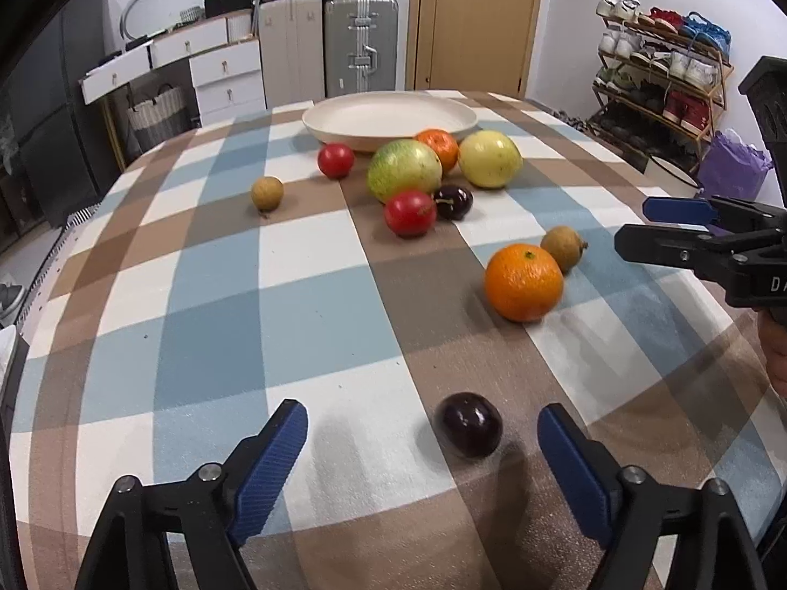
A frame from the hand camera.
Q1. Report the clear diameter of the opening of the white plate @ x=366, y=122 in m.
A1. 0.188

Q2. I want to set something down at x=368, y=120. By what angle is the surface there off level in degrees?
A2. 4

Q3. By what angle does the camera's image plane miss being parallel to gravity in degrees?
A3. 47

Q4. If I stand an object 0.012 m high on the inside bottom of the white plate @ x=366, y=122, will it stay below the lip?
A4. yes

